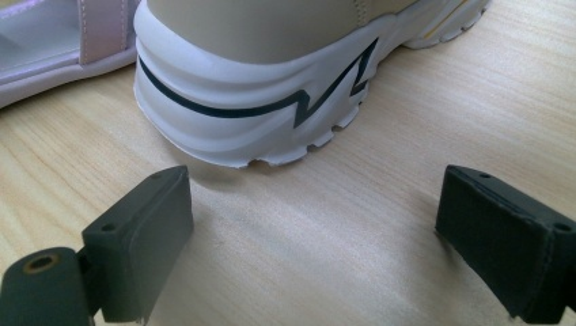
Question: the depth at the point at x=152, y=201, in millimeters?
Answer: 69 millimeters

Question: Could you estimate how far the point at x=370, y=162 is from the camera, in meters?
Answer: 0.112 meters

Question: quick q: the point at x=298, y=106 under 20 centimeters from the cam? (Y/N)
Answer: Y

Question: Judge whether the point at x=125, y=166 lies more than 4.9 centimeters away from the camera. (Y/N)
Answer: Y

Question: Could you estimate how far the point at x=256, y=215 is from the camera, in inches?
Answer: 4.1 inches

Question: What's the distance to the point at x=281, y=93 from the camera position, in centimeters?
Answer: 8.6 centimeters

